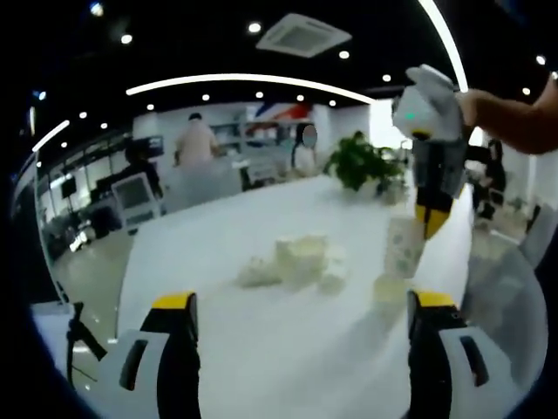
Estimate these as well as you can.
Q: Camera-to-pixel x=268, y=118 range?
Options: 15.873 meters | 5.113 meters | 9.009 meters
A: 5.113 meters
Q: Camera-to-pixel x=182, y=207 range?
Options: 0.942 meters | 0.272 meters | 1.754 meters | 0.506 meters
A: 0.942 meters
Q: Camera-to-pixel x=232, y=216 range?
Options: 1.935 meters | 0.786 meters | 0.501 meters | 1.233 meters
A: 0.786 meters
Q: Camera-to-pixel x=212, y=209 range?
Options: 0.487 meters | 0.912 meters
A: 0.912 meters
